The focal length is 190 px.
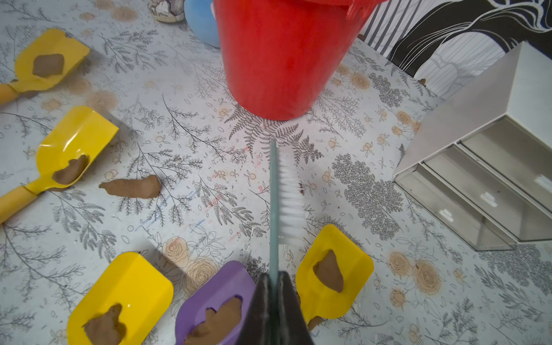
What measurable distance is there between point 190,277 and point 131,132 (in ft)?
0.635

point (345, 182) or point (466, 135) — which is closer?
point (466, 135)

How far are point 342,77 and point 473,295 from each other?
1.238 feet

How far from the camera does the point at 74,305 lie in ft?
0.612

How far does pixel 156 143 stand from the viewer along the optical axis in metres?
0.263

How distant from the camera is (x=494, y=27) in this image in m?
0.341

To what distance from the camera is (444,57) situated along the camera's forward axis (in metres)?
0.402

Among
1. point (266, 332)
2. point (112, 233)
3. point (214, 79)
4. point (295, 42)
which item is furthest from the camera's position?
point (214, 79)

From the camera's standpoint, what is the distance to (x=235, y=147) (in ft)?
0.924

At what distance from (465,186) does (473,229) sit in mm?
72

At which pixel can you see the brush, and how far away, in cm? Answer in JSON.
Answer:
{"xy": [286, 193], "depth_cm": 11.9}

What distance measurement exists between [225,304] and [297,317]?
0.160m

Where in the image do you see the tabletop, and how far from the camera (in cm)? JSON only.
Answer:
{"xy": [209, 149], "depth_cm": 27.3}

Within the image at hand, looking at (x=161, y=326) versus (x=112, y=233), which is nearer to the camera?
(x=161, y=326)

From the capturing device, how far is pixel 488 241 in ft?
0.861

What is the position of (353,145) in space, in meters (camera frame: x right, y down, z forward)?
(0.134, -0.043, 0.323)

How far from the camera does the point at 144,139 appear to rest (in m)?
0.261

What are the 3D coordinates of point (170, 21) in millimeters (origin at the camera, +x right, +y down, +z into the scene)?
(-180, -245, 335)

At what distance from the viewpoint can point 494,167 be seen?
21.7 cm
